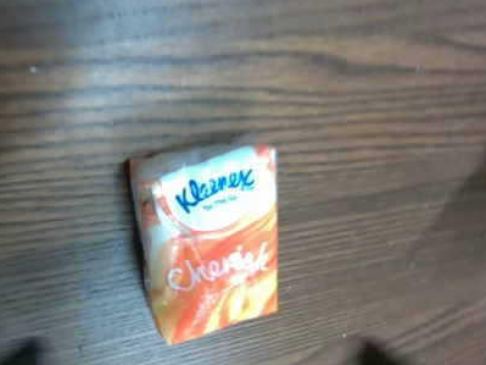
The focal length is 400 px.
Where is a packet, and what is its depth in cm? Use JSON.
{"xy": [206, 187], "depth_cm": 13.5}
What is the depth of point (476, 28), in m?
0.18
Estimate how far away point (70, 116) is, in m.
0.14
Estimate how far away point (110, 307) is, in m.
0.17
